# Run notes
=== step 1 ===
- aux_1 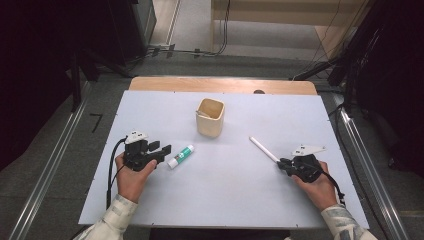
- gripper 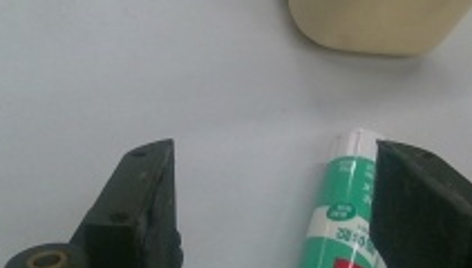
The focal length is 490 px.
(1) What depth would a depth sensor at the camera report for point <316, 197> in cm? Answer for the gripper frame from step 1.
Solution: 17.5
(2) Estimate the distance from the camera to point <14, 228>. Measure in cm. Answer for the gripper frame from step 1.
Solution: 15.2
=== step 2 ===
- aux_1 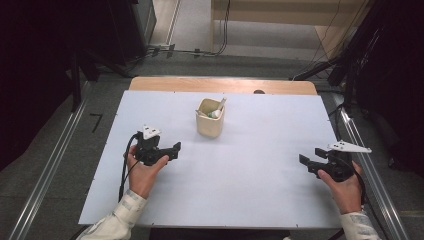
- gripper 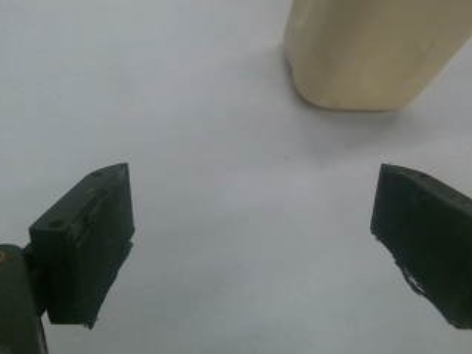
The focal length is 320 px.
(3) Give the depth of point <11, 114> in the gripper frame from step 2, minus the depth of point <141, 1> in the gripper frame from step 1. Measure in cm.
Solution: -5.6
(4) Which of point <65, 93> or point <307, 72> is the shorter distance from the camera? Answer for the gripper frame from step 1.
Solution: point <65, 93>
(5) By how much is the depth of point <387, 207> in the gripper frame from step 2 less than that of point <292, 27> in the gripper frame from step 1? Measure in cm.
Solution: 15.5
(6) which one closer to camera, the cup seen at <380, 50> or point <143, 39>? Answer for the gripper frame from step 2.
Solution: cup seen at <380, 50>
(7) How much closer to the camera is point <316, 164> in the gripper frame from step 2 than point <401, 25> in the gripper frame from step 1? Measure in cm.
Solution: 3.7
